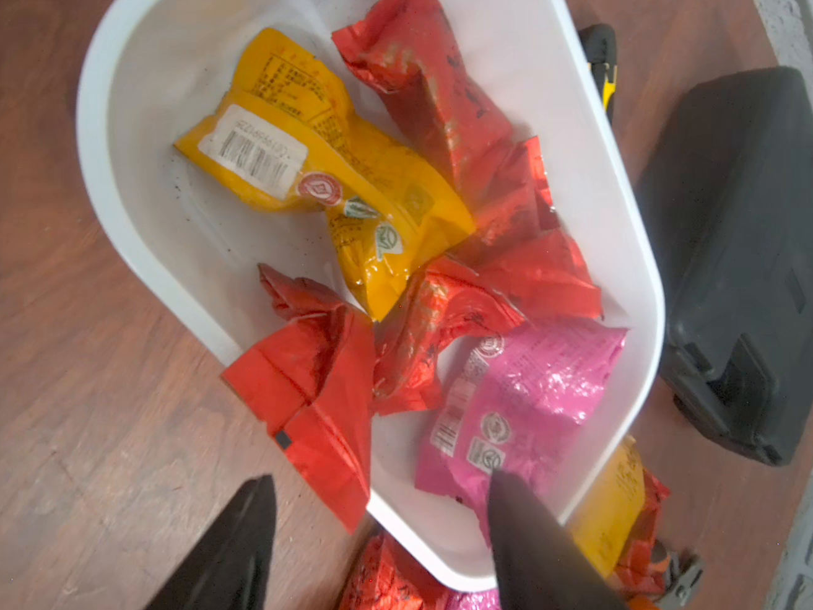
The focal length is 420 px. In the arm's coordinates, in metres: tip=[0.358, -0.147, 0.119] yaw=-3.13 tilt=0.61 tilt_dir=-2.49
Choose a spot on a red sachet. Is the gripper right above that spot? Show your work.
Red sachet: at (316, 392)
Spot straight below the gripper: (351, 445)
Gap right in the picture ≈ -0.008 m
Gap up in the picture ≈ 0.013 m
Picture right, in the arm's axes = (cos(yaw), sin(yaw)) = (cos(-3.13), sin(-3.13)) = (-1.000, -0.012)
Picture up, in the arm's axes = (-sin(yaw), cos(yaw)) = (0.012, -1.000)
Move = gap right × picture right + gap up × picture up = -0.008 × (-1.000, -0.012) + 0.013 × (0.012, -1.000) = (0.008, -0.013) m
Target = tip + move = (0.358, -0.147) + (0.008, -0.013) = (0.366, -0.160) m
Length of the move = √(0.008² + (-0.013)²) = 0.015 m
Lined up (within 0.02 m)? 0.015 < 0.02, so yes
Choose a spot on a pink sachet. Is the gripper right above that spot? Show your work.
Pink sachet: at (514, 406)
Spot straight below the gripper: (351, 445)
Gap right in the picture ≈ 0.110 m
Gap up in the picture ≈ -0.035 m, after correcting for the viewing angle (in raw pixels, the point is above the landing spot)
Picture right, in the arm's axes = (cos(yaw), sin(yaw)) = (cos(-3.13), sin(-3.13)) = (-1.000, -0.012)
Picture up, in the arm's axes = (-sin(yaw), cos(yaw)) = (0.012, -1.000)
Move = gap right × picture right + gap up × picture up = 0.110 × (-1.000, -0.012) + (-0.035) × (0.012, -1.000) = (-0.110, 0.034) m
Target = tip + move = (0.358, -0.147) + (-0.110, 0.034) = (0.248, -0.113) m
Length of the move = √((-0.110)² + 0.034²) = 0.115 m
Lined up (within 0.02 m)? 0.115 ≥ 0.02, so no
